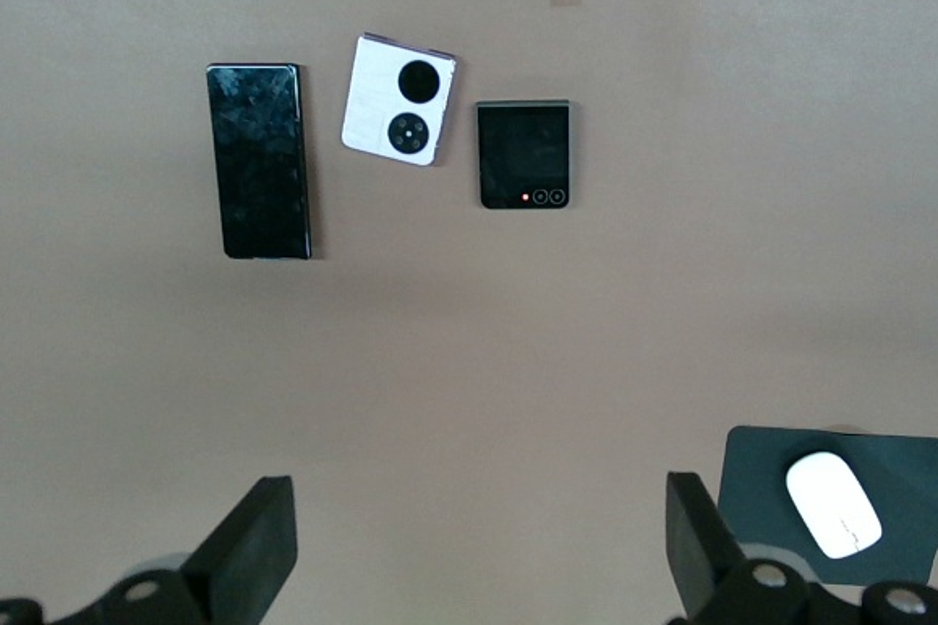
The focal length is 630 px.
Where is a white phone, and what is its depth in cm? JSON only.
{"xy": [397, 99], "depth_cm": 47.8}
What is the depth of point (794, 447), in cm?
55.4
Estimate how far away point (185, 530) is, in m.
0.599
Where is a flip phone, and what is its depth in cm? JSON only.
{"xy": [524, 156], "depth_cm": 49.2}
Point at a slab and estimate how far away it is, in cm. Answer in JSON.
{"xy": [260, 162], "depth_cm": 50.0}
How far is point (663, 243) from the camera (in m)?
0.512
